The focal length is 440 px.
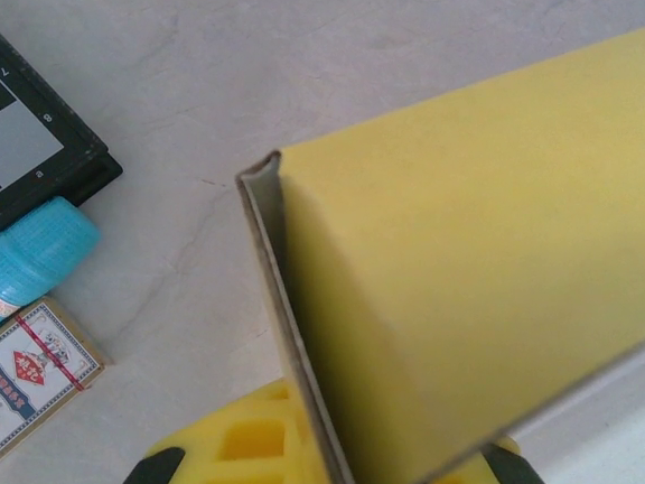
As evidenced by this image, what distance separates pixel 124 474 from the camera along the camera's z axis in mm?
275

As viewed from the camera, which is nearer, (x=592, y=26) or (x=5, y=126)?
(x=5, y=126)

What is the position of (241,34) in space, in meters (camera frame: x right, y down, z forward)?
(-0.065, -0.167, 0.350)

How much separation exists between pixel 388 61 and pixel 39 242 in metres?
0.293

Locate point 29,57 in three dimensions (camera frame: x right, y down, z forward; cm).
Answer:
(-21.1, -13.3, 31.3)

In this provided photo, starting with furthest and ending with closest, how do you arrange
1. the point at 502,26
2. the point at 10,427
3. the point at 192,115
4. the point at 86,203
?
the point at 502,26 > the point at 192,115 > the point at 86,203 > the point at 10,427

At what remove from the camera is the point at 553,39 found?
0.411m

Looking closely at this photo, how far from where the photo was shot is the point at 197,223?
31.4 cm

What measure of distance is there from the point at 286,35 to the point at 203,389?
0.279m

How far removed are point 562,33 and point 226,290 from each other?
0.395m

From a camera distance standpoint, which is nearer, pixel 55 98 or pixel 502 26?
pixel 55 98

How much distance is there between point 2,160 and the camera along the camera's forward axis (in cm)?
25.8

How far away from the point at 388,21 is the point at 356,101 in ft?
0.281

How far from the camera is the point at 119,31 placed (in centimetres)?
33.1

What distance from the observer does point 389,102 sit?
36.3 centimetres

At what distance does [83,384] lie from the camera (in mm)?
264

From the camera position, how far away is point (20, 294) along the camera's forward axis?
0.254m

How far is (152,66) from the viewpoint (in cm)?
33.0

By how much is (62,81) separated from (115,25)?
2.37 inches

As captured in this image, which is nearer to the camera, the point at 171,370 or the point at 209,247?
the point at 171,370

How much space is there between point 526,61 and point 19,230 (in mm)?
424

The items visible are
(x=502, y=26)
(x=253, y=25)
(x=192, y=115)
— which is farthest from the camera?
(x=502, y=26)

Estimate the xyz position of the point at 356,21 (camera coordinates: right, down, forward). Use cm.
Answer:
(3.0, -18.9, 37.3)
